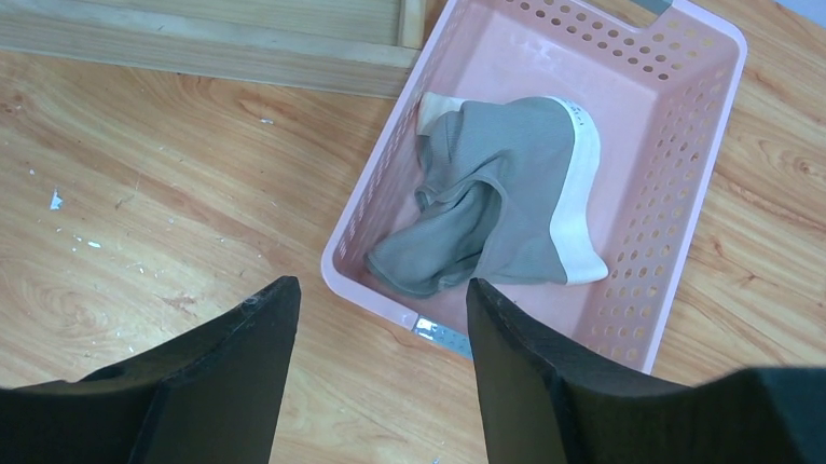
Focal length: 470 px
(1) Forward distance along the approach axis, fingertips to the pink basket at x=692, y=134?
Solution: 19.2 cm in the pointing direction.
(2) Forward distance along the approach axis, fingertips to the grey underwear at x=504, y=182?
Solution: 13.8 cm in the pointing direction.
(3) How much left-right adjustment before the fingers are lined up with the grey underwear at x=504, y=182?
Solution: From here, 7.3 cm to the right.
